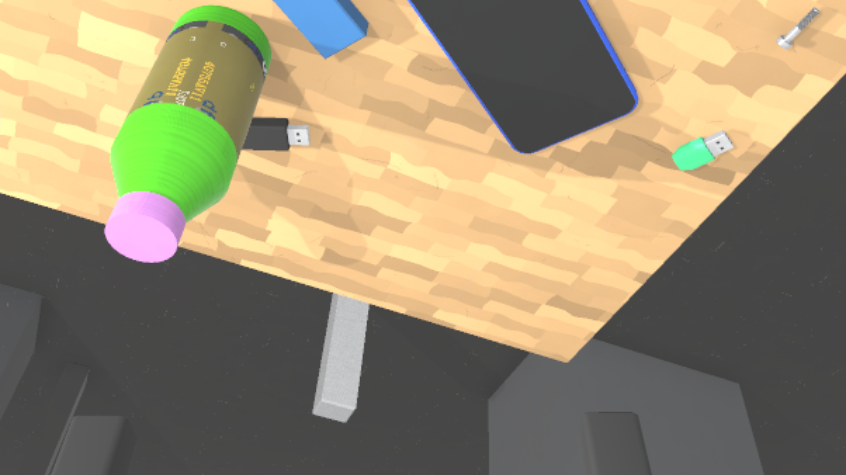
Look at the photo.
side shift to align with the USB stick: Left 7.4 cm.
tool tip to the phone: 30.6 cm.
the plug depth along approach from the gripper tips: 28.4 cm.
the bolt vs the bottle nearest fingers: The bottle.
